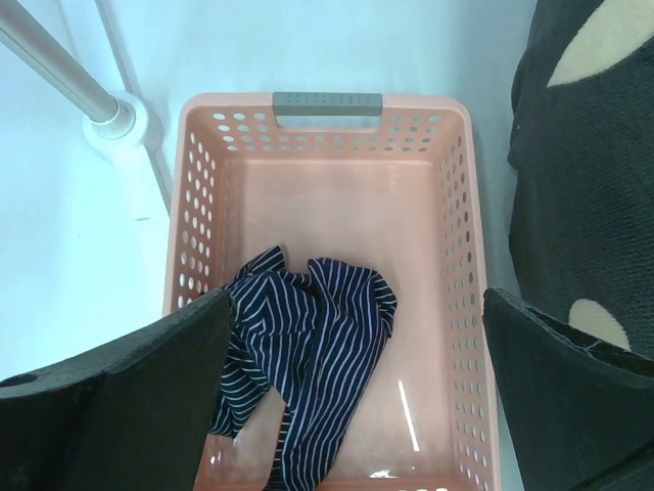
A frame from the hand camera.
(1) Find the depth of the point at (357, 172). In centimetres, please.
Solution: 39.2 centimetres
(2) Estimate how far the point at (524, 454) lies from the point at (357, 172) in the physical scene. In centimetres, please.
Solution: 30.7 centimetres
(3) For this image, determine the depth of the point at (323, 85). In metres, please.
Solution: 0.417 metres
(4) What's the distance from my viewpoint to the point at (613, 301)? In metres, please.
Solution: 0.199 metres
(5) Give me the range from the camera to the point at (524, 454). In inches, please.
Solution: 4.3 inches
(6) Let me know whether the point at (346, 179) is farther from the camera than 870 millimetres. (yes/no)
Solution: no
